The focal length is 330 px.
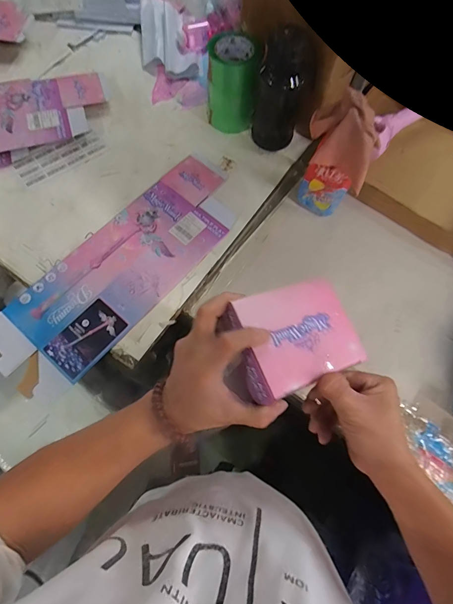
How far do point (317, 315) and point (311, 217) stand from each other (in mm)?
463

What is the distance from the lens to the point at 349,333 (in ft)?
1.04

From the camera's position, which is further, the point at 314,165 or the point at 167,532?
the point at 314,165

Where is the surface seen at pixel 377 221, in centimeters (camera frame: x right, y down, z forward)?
(32.4, -17.2, 70.6)

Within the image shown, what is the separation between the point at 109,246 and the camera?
26.13 inches

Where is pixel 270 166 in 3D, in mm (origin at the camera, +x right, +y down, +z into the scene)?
(104, -317, 772)

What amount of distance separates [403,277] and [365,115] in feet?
1.03

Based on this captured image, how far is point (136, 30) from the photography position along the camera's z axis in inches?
36.62

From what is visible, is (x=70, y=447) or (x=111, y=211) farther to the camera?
(x=111, y=211)

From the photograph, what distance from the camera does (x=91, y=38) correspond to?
919 millimetres

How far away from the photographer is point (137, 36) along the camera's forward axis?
0.92 metres

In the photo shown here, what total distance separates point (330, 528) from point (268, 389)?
3.151 feet

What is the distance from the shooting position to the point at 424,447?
0.56 m

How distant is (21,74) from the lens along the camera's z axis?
895 mm

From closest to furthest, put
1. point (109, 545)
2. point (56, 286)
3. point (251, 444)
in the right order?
1. point (109, 545)
2. point (56, 286)
3. point (251, 444)

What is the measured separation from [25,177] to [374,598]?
1.07 metres

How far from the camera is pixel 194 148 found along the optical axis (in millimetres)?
773

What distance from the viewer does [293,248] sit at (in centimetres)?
69.9

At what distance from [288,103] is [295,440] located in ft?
3.32

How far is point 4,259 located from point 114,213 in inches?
9.17

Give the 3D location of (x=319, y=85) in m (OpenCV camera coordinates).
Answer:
(0.190, -0.440, 0.668)

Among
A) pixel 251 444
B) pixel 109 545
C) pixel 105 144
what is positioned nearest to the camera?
pixel 109 545
